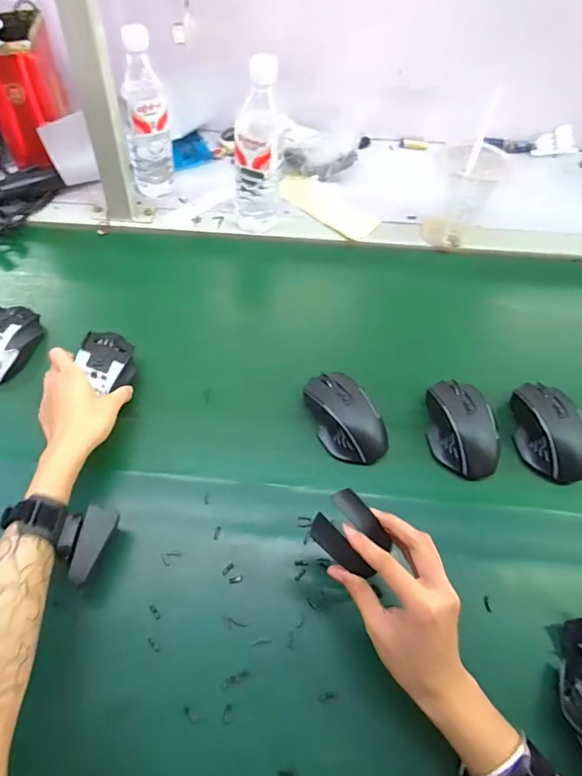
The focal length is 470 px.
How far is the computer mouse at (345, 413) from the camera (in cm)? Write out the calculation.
Opposite edges: (315, 376), (374, 464)
Actual size ≈ 12.1 cm
Apparent size = √((374 − 315)² + (464 − 376)²) = 106 px
Depth = focal length × actual size / apparent size = 470 × 12.1 / 106 = 53.7 cm
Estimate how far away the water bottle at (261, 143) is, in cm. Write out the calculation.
Opposite edges: (258, 53), (258, 232)
Actual size ≈ 24.7 cm
Apparent size = 232 − 53 = 179 px
Depth = focal length × actual size / apparent size = 470 × 24.7 / 179 = 64.9 cm
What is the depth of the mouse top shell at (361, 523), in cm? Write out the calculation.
Opposite edges: (314, 516), (374, 576)
Actual size ≈ 6.9 cm
Apparent size = √((374 − 314)² + (576 − 516)²) = 85 px
Depth = focal length × actual size / apparent size = 470 × 6.9 / 85 = 38.2 cm
